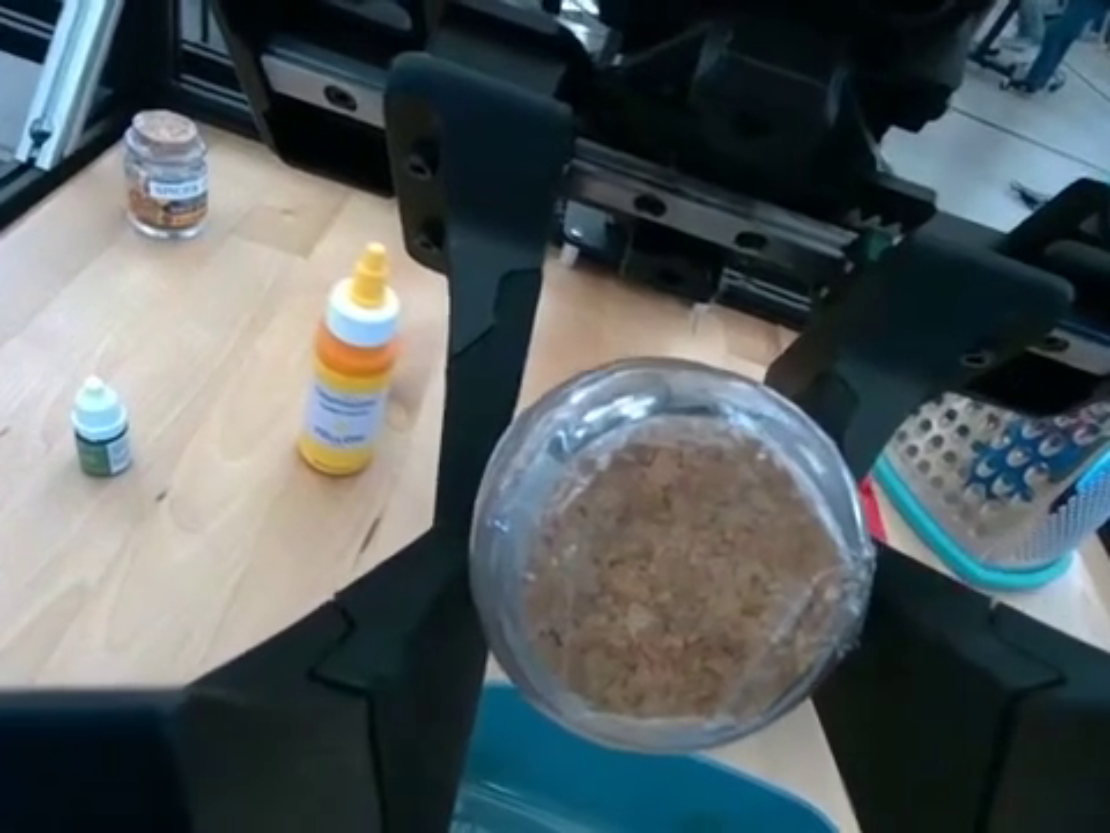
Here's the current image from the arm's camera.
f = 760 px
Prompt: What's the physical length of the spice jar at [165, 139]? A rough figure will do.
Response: ~7 centimeters.

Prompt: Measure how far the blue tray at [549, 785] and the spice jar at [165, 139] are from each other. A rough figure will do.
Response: ~37 centimeters.

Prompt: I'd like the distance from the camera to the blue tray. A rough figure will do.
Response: ~27 centimeters.

